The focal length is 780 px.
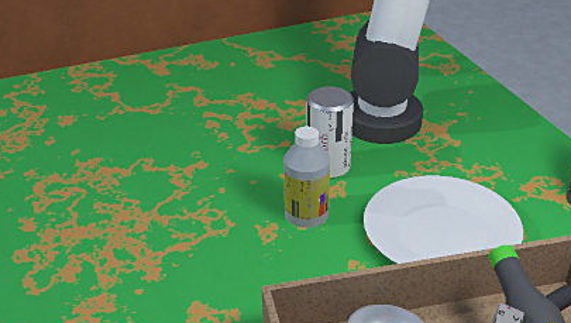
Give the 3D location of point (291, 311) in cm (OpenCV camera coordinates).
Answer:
(0.7, 17.2, 89.1)

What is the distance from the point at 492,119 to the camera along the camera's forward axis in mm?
1298

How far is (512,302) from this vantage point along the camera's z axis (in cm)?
80.3

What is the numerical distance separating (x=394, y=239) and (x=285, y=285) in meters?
0.223

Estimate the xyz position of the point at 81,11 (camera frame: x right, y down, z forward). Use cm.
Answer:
(-34.9, -25.5, 140.8)

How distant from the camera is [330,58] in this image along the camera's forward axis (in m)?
1.475

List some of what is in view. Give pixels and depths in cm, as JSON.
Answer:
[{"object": "plate", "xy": [439, 219], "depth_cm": 107.6}]

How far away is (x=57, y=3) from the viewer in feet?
4.543

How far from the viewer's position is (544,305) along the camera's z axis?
30.77 inches

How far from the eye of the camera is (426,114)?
131.0 cm

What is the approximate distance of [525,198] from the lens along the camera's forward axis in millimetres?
1119

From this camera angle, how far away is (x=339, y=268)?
39.45 inches
